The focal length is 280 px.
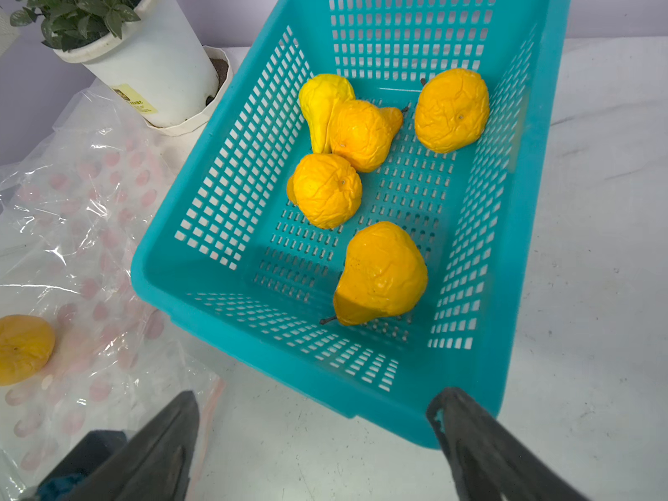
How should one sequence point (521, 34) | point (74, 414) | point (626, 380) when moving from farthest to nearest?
point (74, 414) > point (521, 34) > point (626, 380)

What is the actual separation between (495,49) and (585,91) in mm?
108

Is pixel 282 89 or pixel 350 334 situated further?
pixel 282 89

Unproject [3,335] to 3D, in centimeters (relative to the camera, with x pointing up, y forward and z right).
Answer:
(-9.0, 29.4, -37.1)

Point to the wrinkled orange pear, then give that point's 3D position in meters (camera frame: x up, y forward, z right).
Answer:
(8,349), at (-0.103, 0.294, -0.366)

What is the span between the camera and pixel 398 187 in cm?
31.1

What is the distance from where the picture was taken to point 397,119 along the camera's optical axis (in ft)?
1.022

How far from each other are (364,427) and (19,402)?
0.414 metres

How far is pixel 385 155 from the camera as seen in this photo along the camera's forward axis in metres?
0.293

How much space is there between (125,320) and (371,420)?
12.86 inches

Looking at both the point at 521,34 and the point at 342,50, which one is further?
the point at 342,50

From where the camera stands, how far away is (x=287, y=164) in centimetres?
34.6

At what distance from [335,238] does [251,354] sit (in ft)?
0.525

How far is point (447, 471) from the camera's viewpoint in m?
0.221

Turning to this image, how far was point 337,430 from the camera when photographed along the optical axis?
24.4 cm

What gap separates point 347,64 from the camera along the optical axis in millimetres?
355

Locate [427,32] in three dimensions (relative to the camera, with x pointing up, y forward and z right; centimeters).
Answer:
(21.4, 29.8, 9.7)

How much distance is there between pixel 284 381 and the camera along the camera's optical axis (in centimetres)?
16.3
